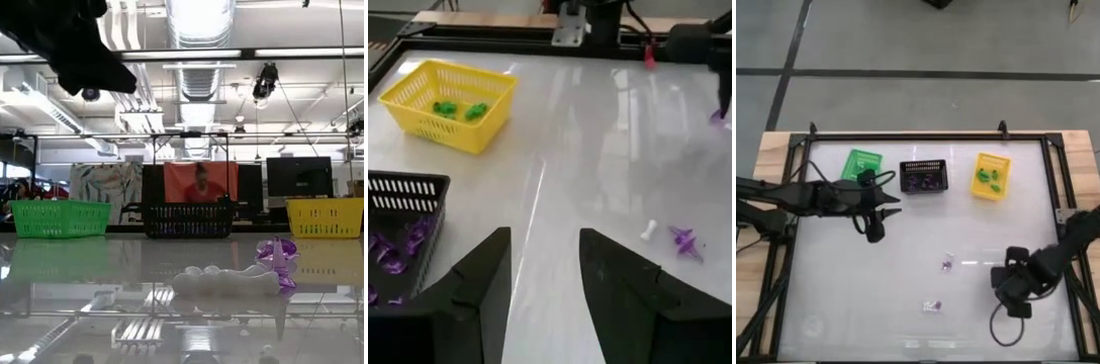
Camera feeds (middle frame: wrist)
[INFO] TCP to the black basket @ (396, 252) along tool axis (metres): 0.18
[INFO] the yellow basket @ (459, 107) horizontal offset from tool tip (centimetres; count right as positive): -9
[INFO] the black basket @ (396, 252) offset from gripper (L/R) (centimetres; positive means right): -13
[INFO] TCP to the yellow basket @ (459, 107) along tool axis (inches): 15
